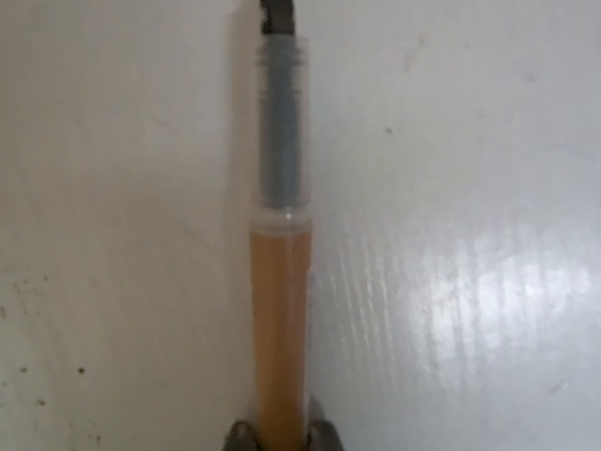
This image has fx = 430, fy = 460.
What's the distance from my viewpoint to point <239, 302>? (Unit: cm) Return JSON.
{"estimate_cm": 8.9}
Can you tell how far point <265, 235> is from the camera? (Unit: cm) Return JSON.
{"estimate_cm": 8.0}
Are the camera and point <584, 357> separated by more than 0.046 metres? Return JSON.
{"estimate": true}
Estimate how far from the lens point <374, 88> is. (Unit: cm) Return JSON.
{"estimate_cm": 7.7}
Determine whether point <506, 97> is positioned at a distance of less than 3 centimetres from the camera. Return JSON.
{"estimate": false}
